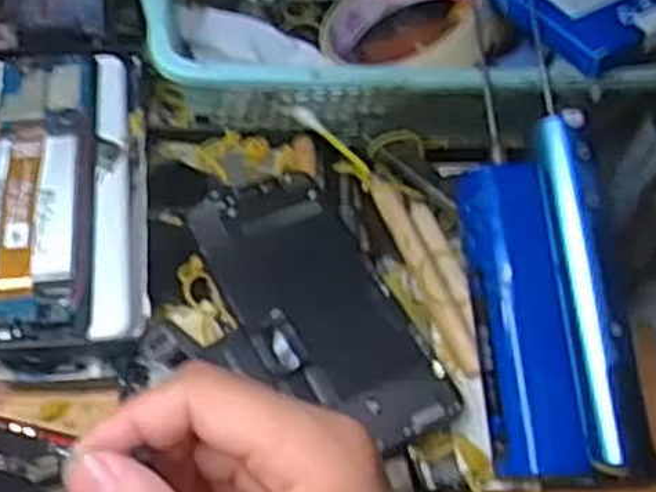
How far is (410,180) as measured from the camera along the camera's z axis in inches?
18.10

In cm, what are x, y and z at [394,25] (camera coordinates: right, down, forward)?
(3.6, -12.2, 50.7)

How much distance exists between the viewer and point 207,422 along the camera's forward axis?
26.2 centimetres

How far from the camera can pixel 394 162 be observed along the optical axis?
46.1 cm

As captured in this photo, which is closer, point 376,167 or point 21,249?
point 21,249

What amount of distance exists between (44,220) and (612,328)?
0.250 m

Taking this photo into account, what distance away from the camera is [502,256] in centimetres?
39.8

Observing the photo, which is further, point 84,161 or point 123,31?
point 123,31

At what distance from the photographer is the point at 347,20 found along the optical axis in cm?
50.3

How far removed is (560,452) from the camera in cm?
38.0

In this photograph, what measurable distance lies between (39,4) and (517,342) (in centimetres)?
28.3

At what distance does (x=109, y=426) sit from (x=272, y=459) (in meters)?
0.050

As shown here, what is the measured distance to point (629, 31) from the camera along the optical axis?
43.3 centimetres

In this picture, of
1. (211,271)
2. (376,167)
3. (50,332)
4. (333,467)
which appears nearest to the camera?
(333,467)

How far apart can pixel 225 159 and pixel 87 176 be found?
0.079 m

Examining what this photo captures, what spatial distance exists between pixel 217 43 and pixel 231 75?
0.149 ft

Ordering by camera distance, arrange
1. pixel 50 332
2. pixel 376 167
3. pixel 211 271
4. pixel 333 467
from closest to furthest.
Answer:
pixel 333 467
pixel 50 332
pixel 211 271
pixel 376 167

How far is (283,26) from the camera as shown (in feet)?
1.597

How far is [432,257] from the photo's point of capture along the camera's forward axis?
1.450ft

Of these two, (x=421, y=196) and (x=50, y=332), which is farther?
(x=421, y=196)

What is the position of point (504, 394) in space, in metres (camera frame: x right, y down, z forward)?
(0.071, 0.061, 0.386)

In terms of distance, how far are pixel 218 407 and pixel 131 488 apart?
0.109ft

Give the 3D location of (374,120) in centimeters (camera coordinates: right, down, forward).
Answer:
(2.3, -6.3, 46.3)
